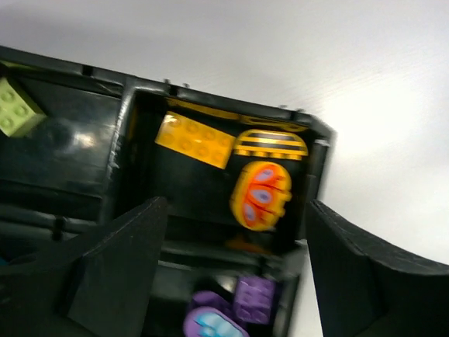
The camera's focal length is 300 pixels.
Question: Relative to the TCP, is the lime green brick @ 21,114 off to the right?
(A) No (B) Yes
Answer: (A)

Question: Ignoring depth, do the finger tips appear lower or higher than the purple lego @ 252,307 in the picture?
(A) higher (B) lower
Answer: (A)

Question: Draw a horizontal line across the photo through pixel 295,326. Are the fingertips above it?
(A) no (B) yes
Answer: (B)

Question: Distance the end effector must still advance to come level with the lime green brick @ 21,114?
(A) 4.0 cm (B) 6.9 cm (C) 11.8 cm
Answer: (C)

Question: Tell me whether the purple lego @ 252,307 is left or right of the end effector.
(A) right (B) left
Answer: (A)

